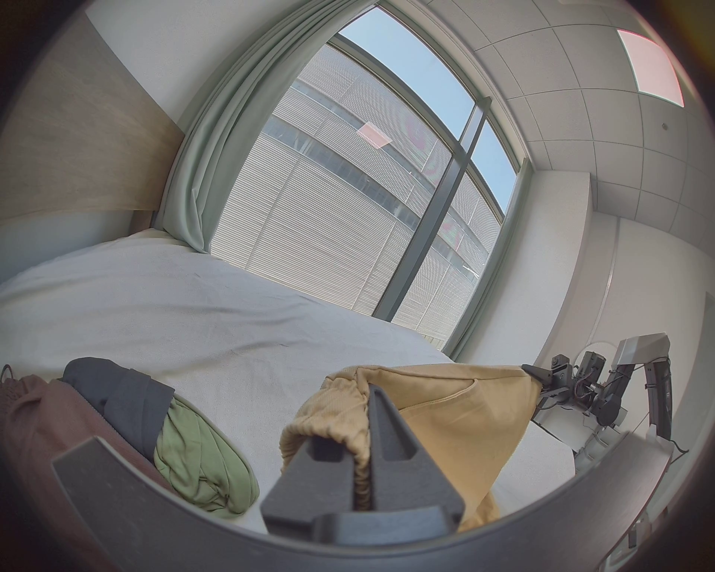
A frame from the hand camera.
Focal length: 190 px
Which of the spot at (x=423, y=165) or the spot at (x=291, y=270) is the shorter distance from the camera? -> spot at (x=291, y=270)
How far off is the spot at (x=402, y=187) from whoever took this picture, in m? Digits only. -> 1.35
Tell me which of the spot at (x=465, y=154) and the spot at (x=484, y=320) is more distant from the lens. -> spot at (x=484, y=320)
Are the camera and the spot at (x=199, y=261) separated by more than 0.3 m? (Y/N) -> Y
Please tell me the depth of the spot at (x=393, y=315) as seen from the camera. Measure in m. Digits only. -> 1.51
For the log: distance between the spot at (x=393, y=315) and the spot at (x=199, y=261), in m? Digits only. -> 1.31
